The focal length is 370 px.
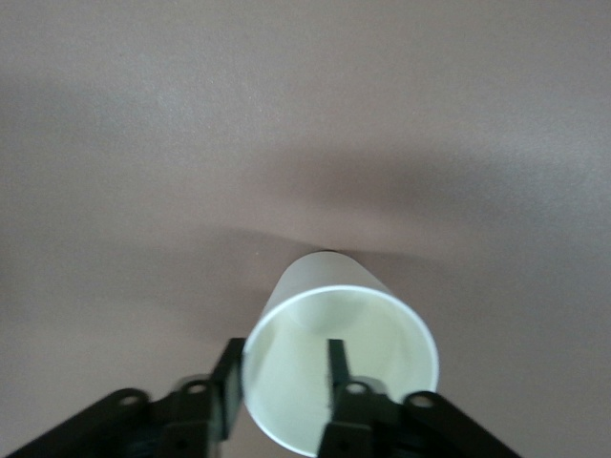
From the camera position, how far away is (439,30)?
0.625 feet

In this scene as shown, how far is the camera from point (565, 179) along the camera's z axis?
0.681ft

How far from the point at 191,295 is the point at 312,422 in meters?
0.112

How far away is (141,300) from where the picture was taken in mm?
230

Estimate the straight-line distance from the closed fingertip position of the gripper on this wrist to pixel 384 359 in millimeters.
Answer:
49

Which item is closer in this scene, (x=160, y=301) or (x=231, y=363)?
(x=231, y=363)

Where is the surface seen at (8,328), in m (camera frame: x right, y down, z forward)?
(-0.194, 0.062, 0.237)

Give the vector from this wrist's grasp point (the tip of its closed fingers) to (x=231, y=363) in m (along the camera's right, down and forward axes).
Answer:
(-0.019, -0.013, -0.024)

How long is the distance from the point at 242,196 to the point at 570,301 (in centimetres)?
20.9

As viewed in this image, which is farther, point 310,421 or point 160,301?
point 160,301

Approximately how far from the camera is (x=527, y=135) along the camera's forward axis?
202 mm

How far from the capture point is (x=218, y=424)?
0.118 metres

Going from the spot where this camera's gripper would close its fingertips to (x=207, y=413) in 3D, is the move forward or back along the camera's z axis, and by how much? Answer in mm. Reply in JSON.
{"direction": "back", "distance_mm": 55}

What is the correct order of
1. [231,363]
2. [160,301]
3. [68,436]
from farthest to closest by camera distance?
1. [160,301]
2. [231,363]
3. [68,436]

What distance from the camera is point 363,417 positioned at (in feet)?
0.341

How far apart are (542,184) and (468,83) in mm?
72

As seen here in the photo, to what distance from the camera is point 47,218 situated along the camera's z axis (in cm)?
21.9

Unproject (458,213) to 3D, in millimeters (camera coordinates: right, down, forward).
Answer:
(87, -11, 213)

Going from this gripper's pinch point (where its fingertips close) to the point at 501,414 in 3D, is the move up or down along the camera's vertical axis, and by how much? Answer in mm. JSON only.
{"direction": "down", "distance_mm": 59}

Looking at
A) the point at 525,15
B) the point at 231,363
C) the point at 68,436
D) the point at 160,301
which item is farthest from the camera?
the point at 160,301

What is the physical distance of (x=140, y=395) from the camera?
116 millimetres

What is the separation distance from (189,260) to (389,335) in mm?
124

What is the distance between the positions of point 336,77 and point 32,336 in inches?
9.78

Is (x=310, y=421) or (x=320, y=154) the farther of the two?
(x=320, y=154)

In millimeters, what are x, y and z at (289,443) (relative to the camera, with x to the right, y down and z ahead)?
(-7, 83, 144)

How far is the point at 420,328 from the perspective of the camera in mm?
136

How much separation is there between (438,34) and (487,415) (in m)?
0.238
